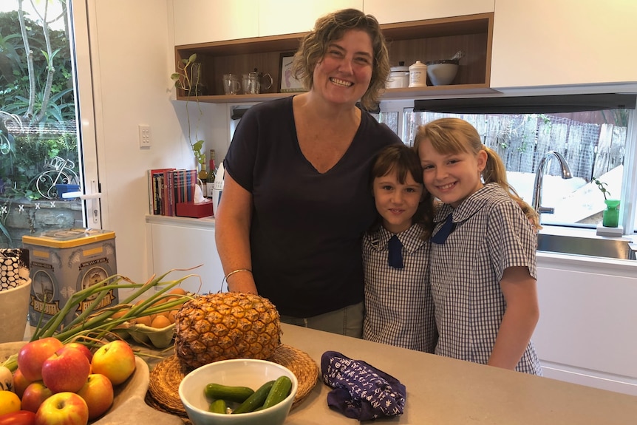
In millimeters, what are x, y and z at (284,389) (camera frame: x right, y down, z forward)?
(-45, 232, 612)

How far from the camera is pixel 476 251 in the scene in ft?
3.66

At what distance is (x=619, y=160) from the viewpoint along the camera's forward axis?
90.3 inches

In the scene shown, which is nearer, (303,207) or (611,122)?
(303,207)

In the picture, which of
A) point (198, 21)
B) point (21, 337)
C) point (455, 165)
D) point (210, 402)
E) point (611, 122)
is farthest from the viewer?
point (198, 21)

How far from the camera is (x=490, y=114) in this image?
246 centimetres

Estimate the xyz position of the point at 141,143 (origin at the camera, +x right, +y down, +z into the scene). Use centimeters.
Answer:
(-103, -40, 271)

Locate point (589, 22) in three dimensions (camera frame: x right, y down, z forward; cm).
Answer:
(107, -75, 185)

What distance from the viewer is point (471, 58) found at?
238 cm

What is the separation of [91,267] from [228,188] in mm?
439

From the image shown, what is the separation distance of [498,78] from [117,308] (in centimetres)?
183

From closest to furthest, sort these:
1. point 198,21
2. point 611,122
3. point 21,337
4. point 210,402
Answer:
point 210,402, point 21,337, point 611,122, point 198,21

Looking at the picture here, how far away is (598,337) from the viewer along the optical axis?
1837 millimetres

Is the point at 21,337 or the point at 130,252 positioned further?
the point at 130,252

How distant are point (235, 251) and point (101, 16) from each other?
1.84 meters

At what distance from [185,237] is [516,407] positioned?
2231 mm

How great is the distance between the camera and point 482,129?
2549 mm

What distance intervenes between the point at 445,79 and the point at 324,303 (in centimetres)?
146

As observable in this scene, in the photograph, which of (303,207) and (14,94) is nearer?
(303,207)

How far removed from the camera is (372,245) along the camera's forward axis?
1.33 metres

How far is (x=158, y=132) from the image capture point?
2.81 metres

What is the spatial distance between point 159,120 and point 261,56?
75cm

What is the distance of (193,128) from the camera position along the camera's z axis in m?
3.07
